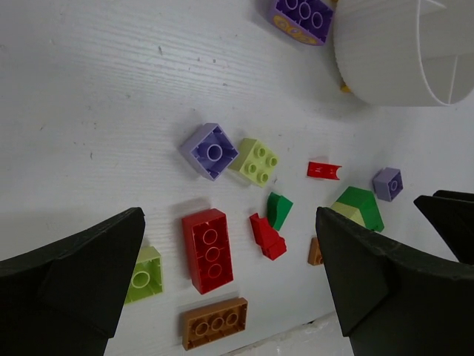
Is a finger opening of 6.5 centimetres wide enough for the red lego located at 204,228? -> Yes.
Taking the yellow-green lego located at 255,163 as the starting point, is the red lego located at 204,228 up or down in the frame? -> Down.
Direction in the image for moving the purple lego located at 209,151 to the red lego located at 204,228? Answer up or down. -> Down.
